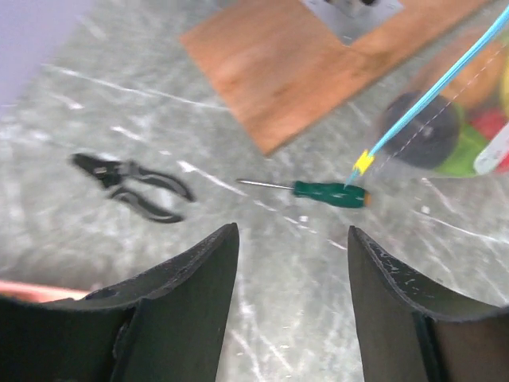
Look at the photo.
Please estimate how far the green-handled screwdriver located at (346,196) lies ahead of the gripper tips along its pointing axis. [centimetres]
16.2

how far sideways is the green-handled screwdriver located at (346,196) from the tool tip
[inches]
1.9 to the right

